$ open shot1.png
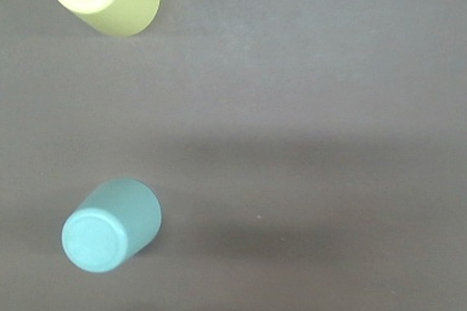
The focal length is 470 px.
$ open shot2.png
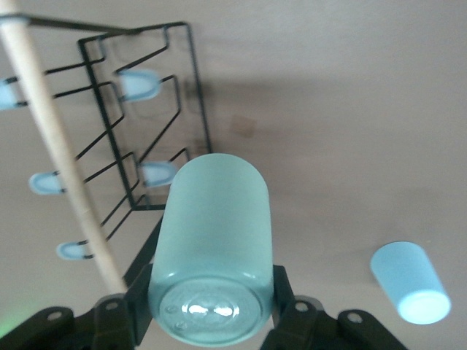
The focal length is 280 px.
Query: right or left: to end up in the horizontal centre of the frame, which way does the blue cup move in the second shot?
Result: Left.
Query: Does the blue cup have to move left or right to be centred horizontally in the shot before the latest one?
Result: Right.
